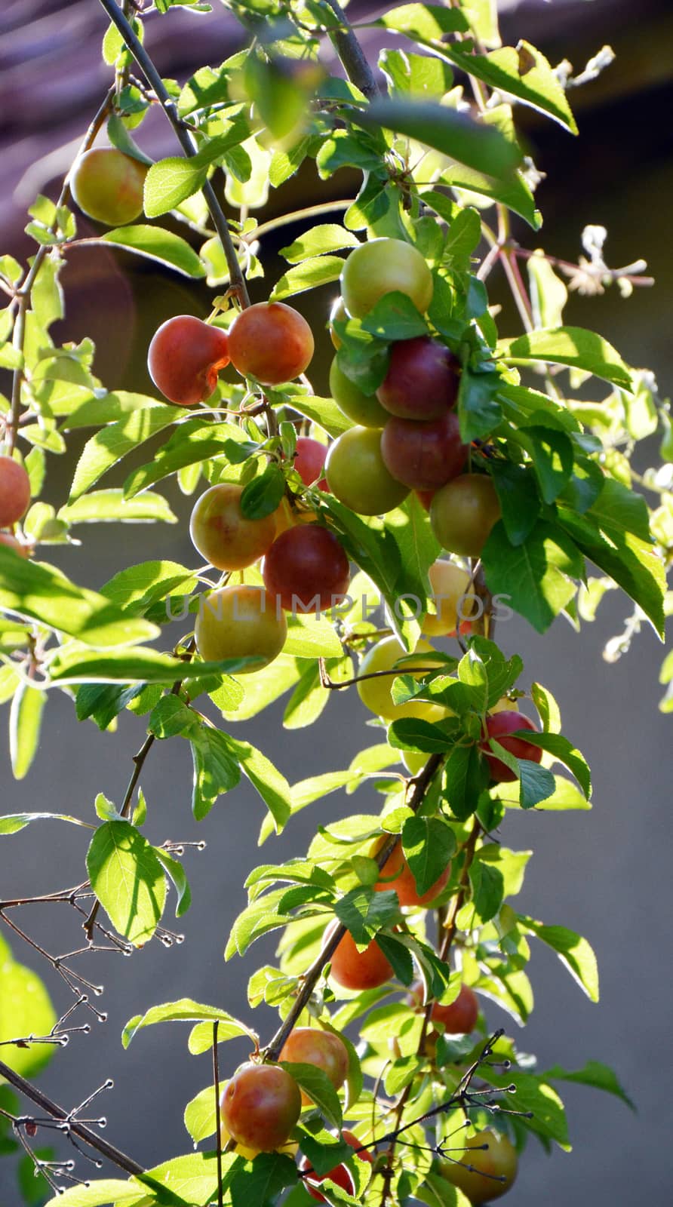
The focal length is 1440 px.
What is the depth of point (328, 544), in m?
0.51
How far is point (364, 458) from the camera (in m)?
0.50
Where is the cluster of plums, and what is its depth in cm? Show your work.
Location: (405, 413)
Endpoints: (367, 244), (447, 548)
Span in the image = √((447 - 367)² + (548 - 244)²) = 314 px
Actual span ≈ 10.5 cm
Depth = focal length · actual span / span in the image = 1440 · 10.5 / 314 = 48.2 cm
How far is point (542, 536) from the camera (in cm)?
47.6
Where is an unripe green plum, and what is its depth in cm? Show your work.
Location: (385, 275)
Endpoints: (342, 281), (429, 271)
Span in the image = √((429 - 342)² + (281 - 271)²) = 88 px
Actual span ≈ 2.9 cm
Depth = focal length · actual span / span in the image = 1440 · 2.9 / 88 = 47.5 cm
